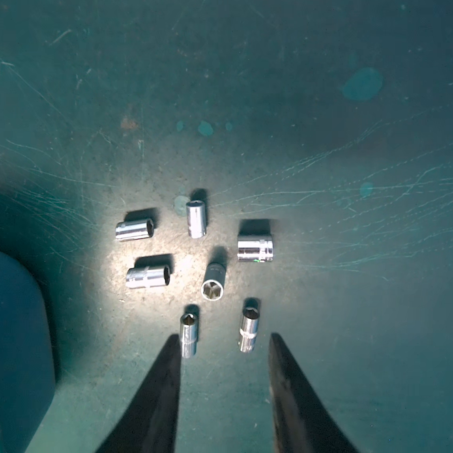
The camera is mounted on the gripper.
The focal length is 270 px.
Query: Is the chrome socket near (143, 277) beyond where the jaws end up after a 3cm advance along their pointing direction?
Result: yes
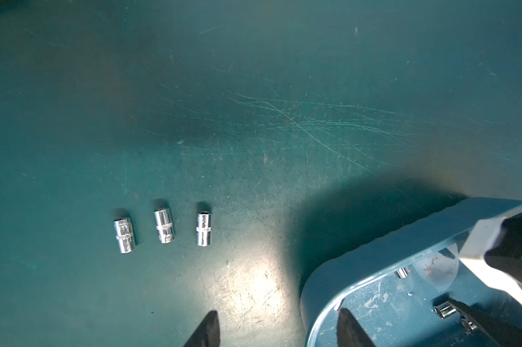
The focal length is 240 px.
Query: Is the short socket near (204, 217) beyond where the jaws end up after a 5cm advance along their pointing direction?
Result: yes
